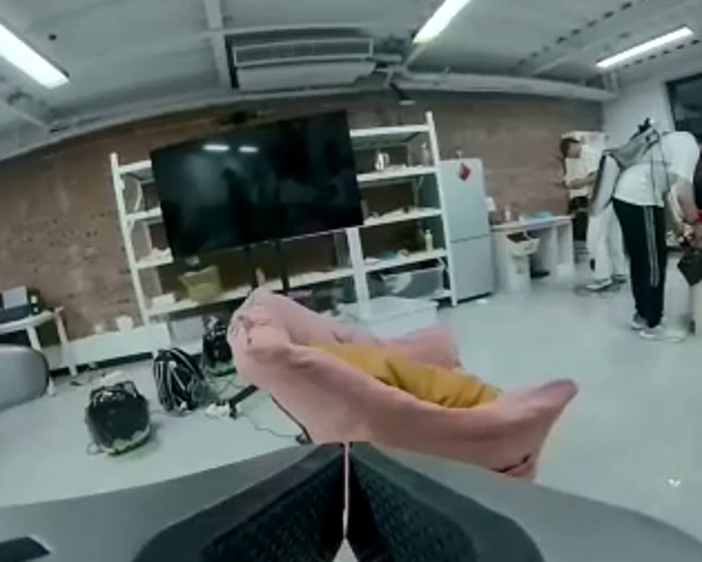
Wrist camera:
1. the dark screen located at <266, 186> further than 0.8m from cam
Yes.
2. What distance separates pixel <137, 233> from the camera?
Around 3.03m.
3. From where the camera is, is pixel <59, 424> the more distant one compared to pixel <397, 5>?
No.
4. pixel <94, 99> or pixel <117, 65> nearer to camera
Pixel <117, 65>.
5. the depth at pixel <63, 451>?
Around 1.59m.
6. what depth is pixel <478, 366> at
Around 2.06m.
